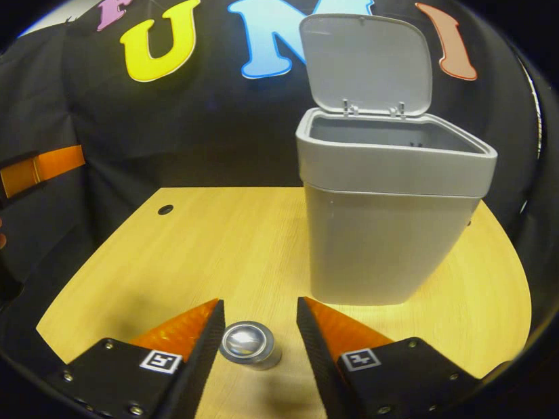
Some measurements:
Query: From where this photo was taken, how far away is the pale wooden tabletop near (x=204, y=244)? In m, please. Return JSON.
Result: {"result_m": 0.478}
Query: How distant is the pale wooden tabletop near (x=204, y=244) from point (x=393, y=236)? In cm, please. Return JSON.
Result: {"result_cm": 40.5}
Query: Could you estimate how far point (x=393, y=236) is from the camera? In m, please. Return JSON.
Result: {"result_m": 0.210}
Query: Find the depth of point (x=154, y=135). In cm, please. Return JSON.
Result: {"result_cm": 57.1}
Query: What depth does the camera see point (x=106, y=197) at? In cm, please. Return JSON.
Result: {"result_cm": 65.2}
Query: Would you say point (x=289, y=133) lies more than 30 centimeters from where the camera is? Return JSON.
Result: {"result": true}
